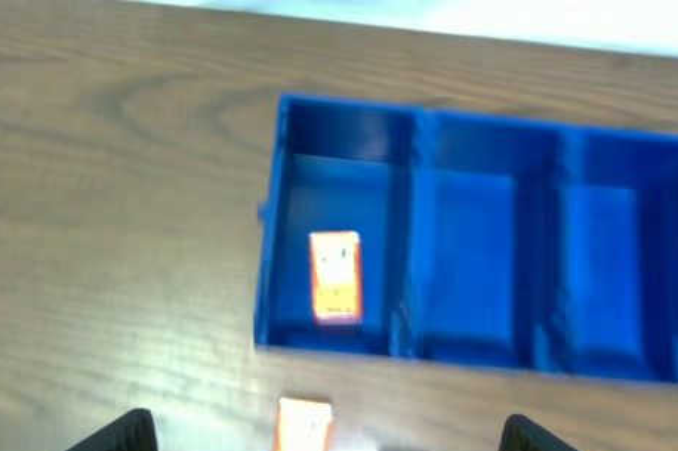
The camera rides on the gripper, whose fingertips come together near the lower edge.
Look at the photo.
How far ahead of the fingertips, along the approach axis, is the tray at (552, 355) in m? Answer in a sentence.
Counting only the direction the gripper points, the tray at (552, 355) is ahead of the jaw tips by 0.196 m.
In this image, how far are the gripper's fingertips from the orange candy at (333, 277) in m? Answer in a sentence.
The distance separating the orange candy at (333, 277) from the fingertips is 0.258 m.
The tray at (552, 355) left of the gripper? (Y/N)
N
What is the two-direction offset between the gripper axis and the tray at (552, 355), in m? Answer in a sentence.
To center the tray at (552, 355) on the tool axis, the gripper moves 0.143 m to the right and 0.119 m down.
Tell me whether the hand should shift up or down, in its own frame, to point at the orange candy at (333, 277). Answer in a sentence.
For pointing at the orange candy at (333, 277), the required vertical shift in the end effector's frame is down.
